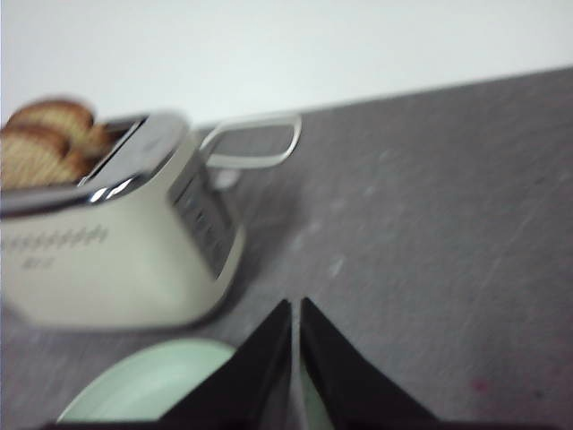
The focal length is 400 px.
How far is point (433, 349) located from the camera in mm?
331

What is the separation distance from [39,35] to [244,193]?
53.8 cm

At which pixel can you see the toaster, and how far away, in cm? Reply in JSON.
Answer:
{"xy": [108, 243], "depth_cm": 32.3}

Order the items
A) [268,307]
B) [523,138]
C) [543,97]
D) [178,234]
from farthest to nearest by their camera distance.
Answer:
[543,97] → [523,138] → [268,307] → [178,234]

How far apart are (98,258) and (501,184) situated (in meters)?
0.424

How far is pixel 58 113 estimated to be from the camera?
14.93 inches

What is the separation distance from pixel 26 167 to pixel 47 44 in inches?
21.25

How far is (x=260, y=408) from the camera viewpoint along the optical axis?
72 millimetres

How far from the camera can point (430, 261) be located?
0.403m

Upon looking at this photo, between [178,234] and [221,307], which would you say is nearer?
[178,234]

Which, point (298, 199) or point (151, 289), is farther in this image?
point (298, 199)

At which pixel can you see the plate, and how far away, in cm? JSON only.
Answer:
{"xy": [148, 386], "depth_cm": 36.2}

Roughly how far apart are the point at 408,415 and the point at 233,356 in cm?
3.8

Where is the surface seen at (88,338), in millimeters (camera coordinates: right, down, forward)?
(-221, 134, 438)

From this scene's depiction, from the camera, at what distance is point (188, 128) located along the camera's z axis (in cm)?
36.9

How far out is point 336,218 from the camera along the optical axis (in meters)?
0.493

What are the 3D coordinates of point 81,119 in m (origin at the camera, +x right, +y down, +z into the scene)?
(-0.197, -0.088, 0.378)

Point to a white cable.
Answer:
(252, 144)

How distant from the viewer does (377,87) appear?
0.718 meters

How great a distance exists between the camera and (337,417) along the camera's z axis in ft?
0.220
